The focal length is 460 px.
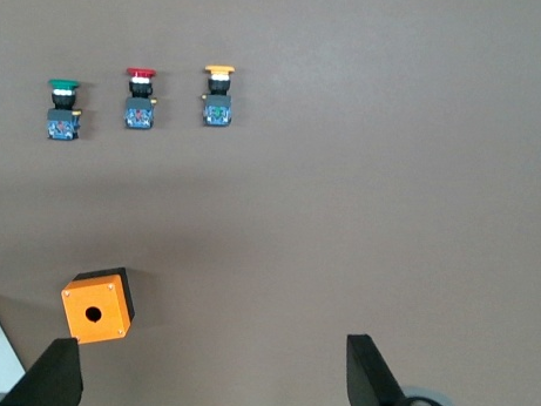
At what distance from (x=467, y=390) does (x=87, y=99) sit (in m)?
0.712

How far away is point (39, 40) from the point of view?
0.576 m

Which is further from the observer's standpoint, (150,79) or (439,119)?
(439,119)

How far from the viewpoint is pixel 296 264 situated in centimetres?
66.8

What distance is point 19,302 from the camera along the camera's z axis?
64.6 centimetres

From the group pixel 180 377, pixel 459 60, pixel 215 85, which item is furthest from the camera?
pixel 180 377

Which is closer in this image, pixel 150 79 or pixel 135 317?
pixel 150 79

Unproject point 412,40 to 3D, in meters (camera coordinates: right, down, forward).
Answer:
(0.192, -0.221, 0.615)

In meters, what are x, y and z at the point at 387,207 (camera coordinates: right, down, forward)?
(0.166, 0.005, 0.661)

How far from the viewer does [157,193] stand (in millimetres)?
631

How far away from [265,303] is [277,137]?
243 millimetres

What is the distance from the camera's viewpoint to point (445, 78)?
0.629 meters

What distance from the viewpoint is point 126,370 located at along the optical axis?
681mm

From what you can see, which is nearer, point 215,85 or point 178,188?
point 215,85

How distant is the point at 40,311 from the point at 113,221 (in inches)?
6.93

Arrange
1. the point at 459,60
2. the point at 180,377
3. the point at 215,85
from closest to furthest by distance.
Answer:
the point at 215,85 < the point at 459,60 < the point at 180,377

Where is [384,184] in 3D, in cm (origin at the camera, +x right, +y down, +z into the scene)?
(16.0, -2.6, 65.4)

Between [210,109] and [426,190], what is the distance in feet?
1.070

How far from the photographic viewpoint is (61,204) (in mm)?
623

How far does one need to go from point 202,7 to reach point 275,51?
0.368 ft

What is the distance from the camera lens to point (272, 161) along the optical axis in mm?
635

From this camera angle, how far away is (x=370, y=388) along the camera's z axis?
125mm

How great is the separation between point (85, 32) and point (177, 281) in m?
0.367
